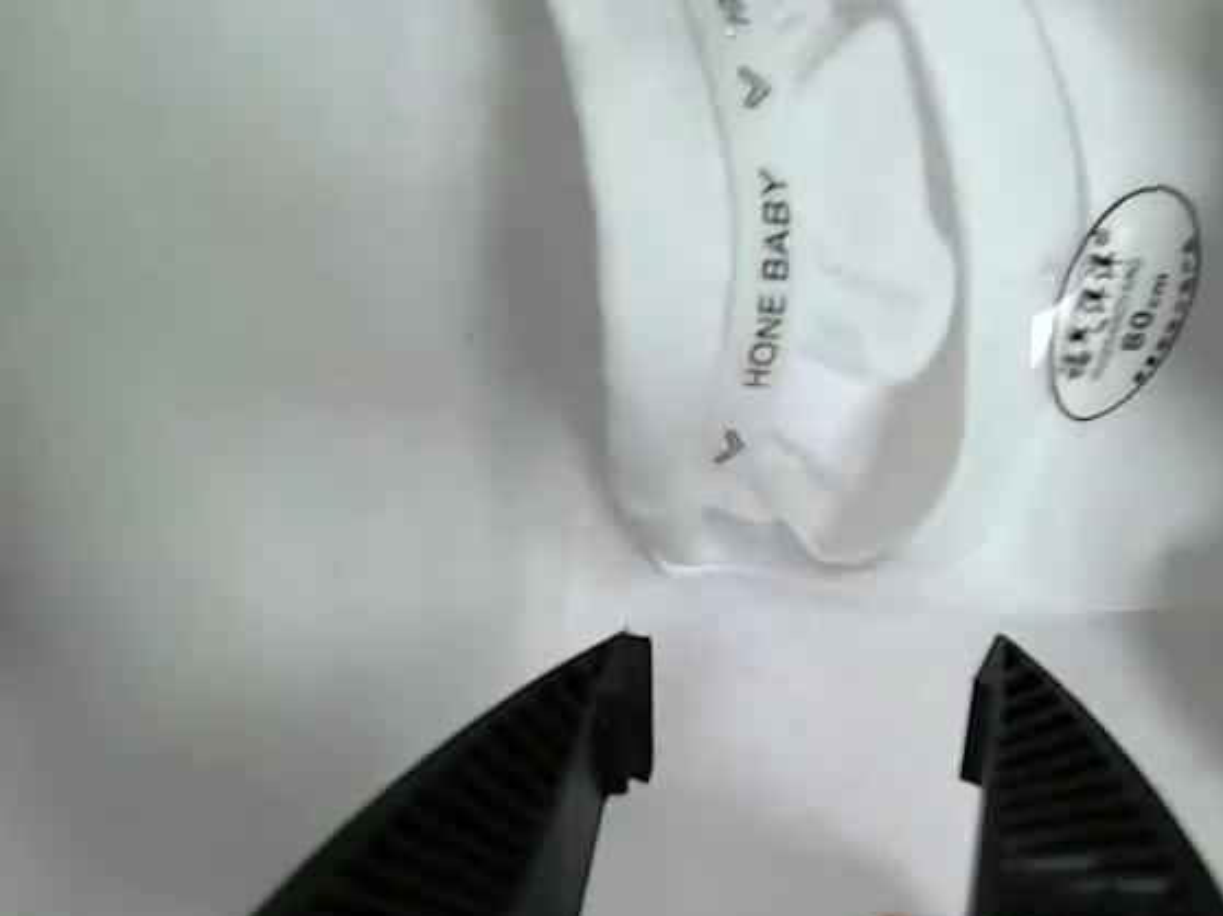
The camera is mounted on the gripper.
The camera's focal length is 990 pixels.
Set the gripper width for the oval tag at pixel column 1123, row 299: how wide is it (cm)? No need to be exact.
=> 2 cm
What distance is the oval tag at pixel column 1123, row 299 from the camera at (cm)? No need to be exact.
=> 15 cm
